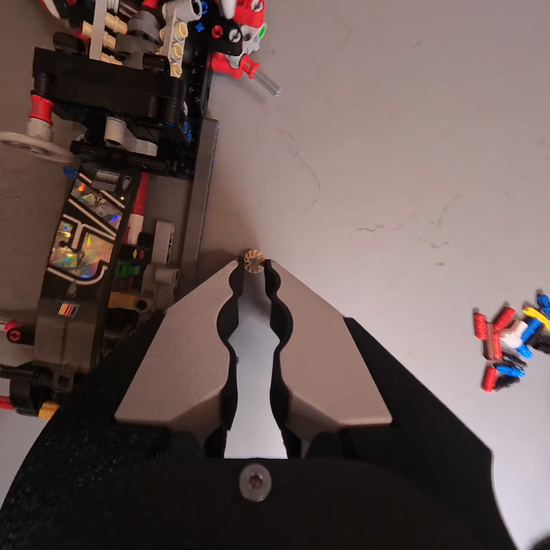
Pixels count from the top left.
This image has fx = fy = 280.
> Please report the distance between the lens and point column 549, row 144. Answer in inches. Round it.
Point column 549, row 144 lies at roughly 7 inches from the camera.
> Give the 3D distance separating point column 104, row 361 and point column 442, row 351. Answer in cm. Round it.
The 3D distance between point column 104, row 361 and point column 442, row 351 comes to 18 centimeters.
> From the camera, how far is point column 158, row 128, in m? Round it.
The distance between the lens and point column 158, row 128 is 0.11 meters.
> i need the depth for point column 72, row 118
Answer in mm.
The distance from the camera to point column 72, row 118 is 111 millimeters.
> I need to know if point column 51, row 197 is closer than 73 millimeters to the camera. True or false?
false
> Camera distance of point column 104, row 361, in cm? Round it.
In this image, the depth of point column 104, row 361 is roughly 7 centimeters.
